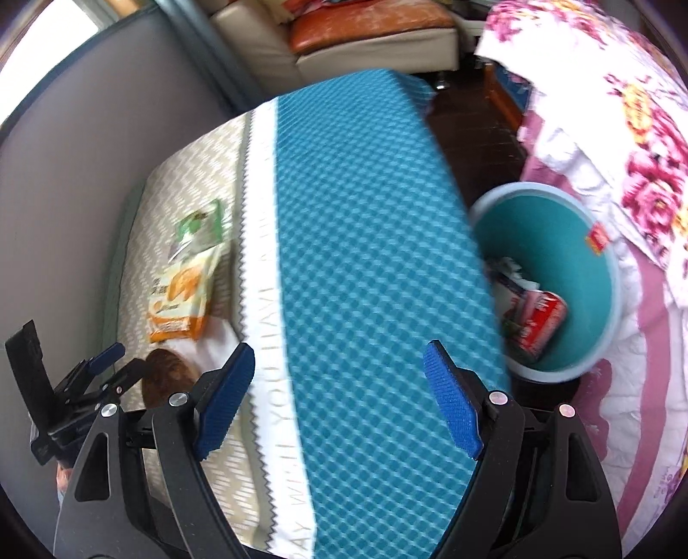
Looking through the camera, the point at (542, 382) is about 7.4 inches away.
The distance from the camera to the point at (432, 280) is 8.1 inches.
The depth of the point at (421, 162) is 9.5 inches.
The point at (432, 280) lies at a distance from the point at (421, 162) of about 4.9 inches.
Checking the point at (264, 61) against the point at (340, 331), the farther from the camera turns out to be the point at (264, 61).
The point at (435, 236) has a depth from the camera of 8.5 inches.
From the viewpoint of this photo, the point at (332, 490) is 6.7 inches away.
